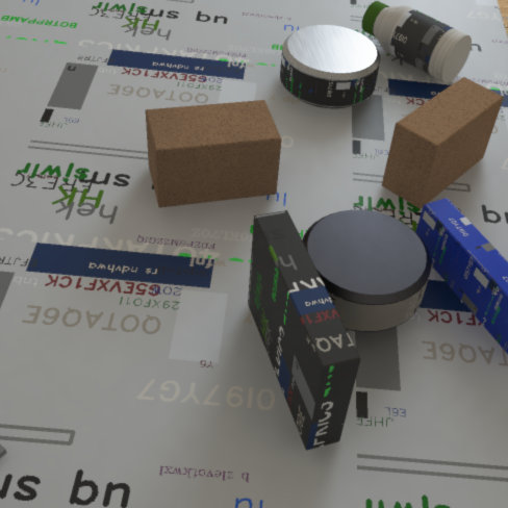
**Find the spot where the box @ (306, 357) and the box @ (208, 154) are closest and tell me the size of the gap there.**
10.0 centimetres.

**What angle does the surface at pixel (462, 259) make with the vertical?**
0 deg.

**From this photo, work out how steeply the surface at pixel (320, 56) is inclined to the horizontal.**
0 deg.

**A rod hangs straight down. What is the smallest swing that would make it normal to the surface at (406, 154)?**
90 deg.

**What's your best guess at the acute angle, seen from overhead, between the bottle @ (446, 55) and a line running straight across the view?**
44 deg.

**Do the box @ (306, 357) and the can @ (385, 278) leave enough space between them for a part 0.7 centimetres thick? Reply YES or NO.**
YES.

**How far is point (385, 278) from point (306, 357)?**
10.5 centimetres.

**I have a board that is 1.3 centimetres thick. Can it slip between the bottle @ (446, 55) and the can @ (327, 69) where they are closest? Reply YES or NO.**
YES.

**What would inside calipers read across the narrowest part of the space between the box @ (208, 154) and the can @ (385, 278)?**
6.2 centimetres.

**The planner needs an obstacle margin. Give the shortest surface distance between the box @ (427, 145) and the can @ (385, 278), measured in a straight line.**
5.5 centimetres.

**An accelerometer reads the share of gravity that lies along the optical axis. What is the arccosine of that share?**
45 deg.

